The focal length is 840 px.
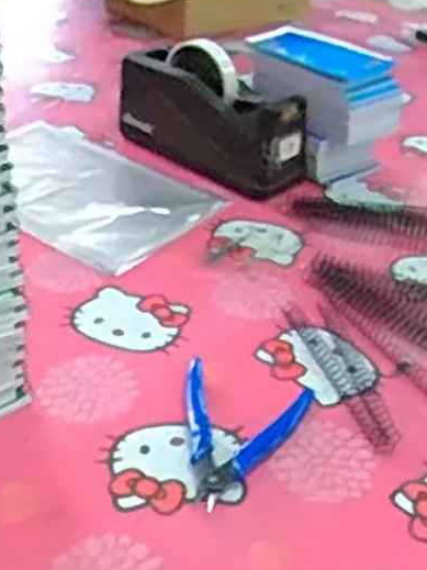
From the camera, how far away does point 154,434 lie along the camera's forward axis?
0.536m

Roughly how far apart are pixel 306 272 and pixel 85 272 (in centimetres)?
18.2

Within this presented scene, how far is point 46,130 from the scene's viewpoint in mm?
892

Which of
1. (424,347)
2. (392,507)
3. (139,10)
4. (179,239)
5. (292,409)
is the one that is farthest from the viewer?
(139,10)

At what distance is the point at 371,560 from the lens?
0.478 metres

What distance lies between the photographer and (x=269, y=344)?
0.625 metres

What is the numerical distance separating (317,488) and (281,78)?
1.485 feet

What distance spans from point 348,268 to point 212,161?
0.198 meters

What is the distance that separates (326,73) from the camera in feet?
2.609

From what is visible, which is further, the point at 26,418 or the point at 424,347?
the point at 424,347

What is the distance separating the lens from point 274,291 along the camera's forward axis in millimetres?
680

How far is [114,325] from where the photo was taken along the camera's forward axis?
2.045 feet

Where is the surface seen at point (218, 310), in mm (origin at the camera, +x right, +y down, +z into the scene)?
(4, 19, 661)

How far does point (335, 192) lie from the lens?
2.754 ft

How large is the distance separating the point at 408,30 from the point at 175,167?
0.656m

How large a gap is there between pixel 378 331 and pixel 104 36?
0.736 metres

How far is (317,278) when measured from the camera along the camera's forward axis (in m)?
0.695

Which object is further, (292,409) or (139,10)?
(139,10)

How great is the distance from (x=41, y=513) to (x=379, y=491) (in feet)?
0.660

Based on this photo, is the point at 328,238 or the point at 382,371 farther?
the point at 328,238

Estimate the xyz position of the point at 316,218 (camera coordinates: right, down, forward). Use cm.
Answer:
(9.5, -6.2, 77.8)

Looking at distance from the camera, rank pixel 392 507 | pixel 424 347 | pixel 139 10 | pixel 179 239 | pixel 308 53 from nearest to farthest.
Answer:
pixel 392 507
pixel 424 347
pixel 179 239
pixel 308 53
pixel 139 10

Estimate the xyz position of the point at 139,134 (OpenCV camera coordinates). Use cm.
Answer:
(-7.7, -15.8, 86.9)
